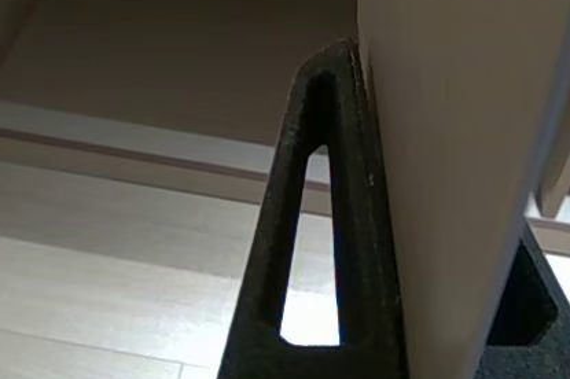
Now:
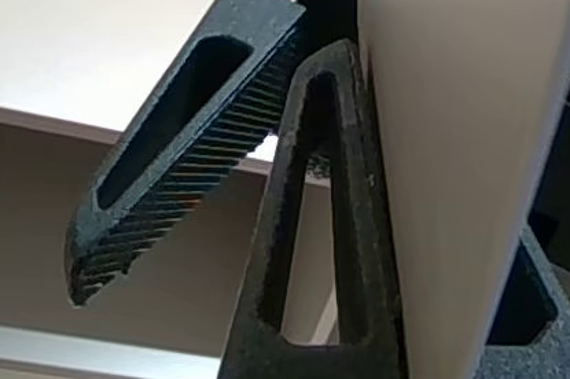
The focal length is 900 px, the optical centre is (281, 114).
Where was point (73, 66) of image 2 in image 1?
out of view
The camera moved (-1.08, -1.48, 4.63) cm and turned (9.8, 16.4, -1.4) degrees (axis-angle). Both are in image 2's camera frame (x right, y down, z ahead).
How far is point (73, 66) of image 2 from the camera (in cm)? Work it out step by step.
Match in image 1: out of view, so can't triangulate
Estimated depth ~ 91.0 cm
